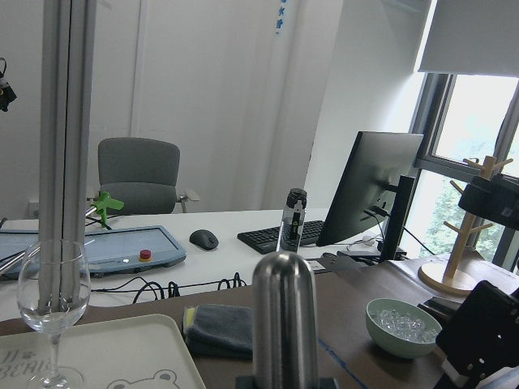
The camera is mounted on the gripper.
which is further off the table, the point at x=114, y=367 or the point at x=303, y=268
the point at x=303, y=268
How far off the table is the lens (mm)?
~412mm
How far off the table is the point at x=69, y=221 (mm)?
~175mm
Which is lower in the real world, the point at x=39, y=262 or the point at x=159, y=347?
the point at x=159, y=347
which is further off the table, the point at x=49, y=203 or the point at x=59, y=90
the point at x=59, y=90
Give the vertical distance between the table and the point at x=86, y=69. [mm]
~400mm
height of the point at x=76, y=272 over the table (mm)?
~177mm
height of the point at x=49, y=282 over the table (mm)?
~168mm
